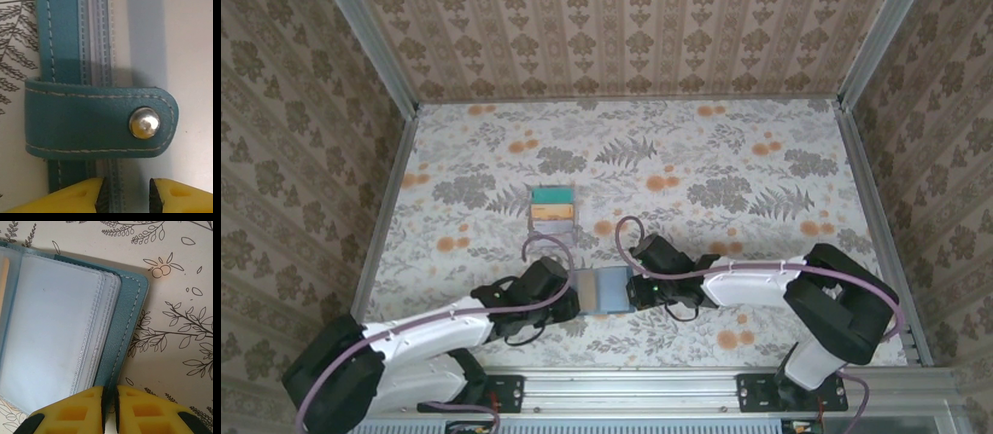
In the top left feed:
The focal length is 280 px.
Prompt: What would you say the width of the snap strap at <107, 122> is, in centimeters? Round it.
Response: roughly 2 centimeters

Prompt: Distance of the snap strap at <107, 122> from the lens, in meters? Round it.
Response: roughly 0.08 meters

